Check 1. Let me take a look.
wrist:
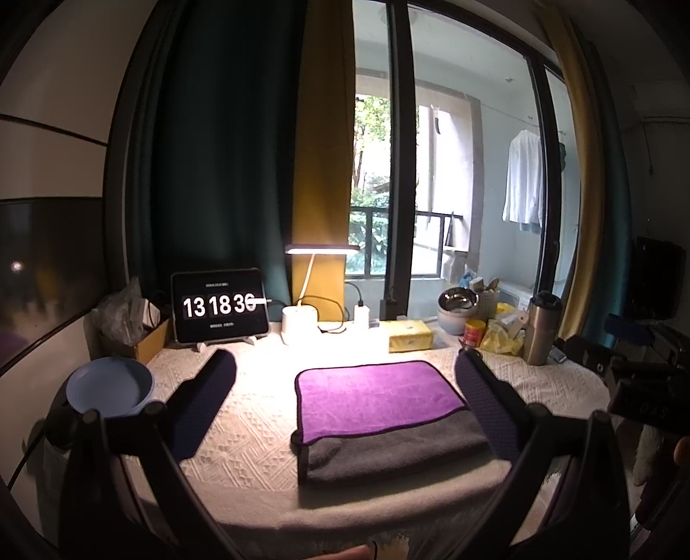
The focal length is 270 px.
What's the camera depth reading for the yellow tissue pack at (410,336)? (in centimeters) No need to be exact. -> 61 cm, roughly.
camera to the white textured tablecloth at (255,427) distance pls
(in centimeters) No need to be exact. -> Somewhere near 35 cm.
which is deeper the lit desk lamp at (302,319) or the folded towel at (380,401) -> the lit desk lamp
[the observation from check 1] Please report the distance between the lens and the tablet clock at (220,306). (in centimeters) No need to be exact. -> I'd say 61 cm.
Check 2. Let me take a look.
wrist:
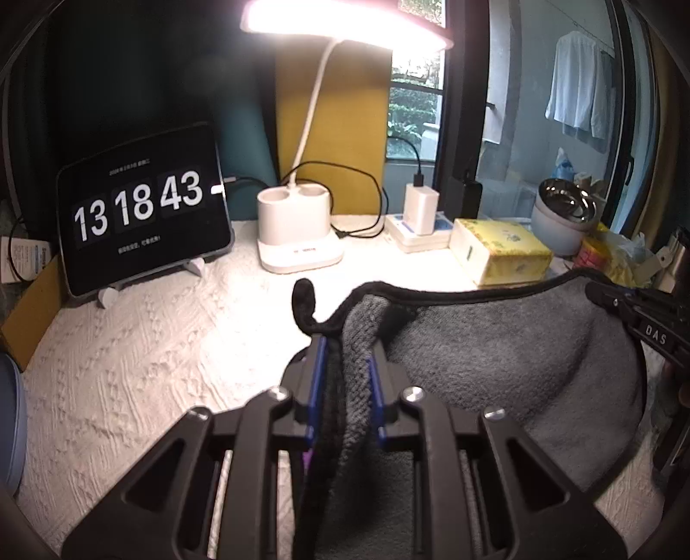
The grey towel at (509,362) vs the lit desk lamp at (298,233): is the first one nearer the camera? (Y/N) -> Y
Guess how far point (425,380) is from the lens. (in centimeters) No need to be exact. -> 13 cm, roughly.
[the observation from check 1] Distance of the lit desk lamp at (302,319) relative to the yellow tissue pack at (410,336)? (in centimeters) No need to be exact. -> Close to 28 cm.
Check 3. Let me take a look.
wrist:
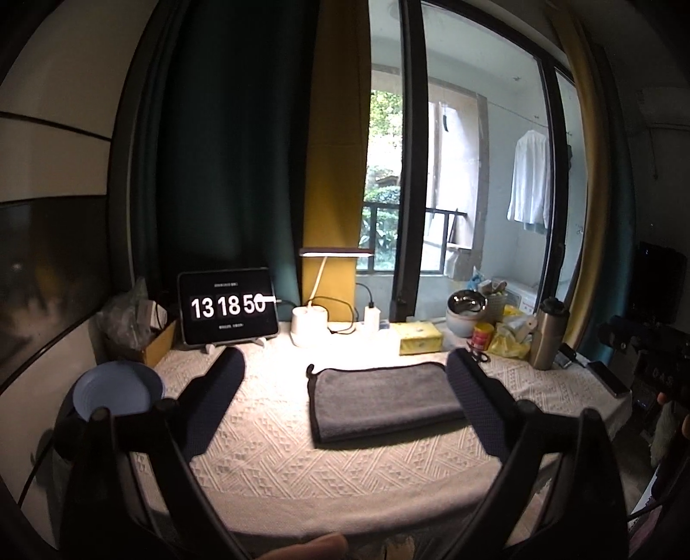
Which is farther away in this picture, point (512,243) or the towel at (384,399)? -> I think point (512,243).
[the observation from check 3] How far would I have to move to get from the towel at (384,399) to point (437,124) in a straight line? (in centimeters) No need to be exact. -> I'd say 271 cm.
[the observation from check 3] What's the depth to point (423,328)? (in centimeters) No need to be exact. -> That's 65 cm.
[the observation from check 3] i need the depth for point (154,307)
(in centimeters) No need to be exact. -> Depth: 45 cm.
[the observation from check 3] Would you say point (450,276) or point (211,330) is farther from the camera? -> The more distant is point (450,276).
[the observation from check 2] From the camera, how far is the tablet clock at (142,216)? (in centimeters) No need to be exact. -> Maybe 25 cm.
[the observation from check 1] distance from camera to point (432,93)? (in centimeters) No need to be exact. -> 206 cm, roughly.
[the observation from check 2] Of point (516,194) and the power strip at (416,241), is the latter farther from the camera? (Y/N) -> N
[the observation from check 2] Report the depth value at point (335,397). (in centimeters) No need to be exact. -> I'd estimate 10 cm.
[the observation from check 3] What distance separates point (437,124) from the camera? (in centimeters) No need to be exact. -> Depth: 225 cm.
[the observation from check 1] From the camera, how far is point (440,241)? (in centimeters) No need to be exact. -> 252 cm from the camera.
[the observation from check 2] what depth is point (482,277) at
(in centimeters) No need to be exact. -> Estimated at 28 cm.
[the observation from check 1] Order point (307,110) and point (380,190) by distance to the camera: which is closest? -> point (307,110)
